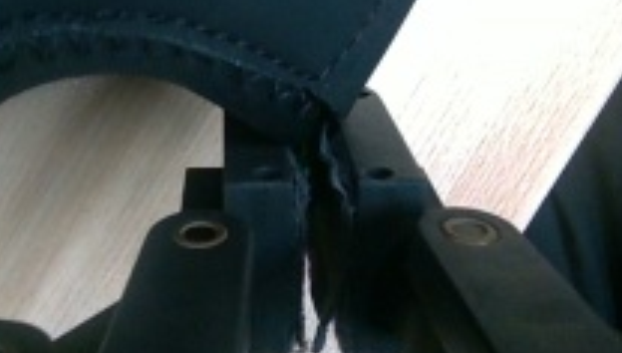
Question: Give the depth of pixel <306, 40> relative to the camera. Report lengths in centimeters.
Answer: Around 8.4 cm

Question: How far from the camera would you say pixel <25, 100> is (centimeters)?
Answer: Around 10.5 cm

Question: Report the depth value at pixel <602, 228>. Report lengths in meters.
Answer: Around 0.233 m

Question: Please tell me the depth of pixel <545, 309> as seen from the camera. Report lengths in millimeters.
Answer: Around 66 mm

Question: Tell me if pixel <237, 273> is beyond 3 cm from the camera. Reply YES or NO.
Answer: YES

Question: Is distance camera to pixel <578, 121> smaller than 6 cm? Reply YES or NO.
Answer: NO

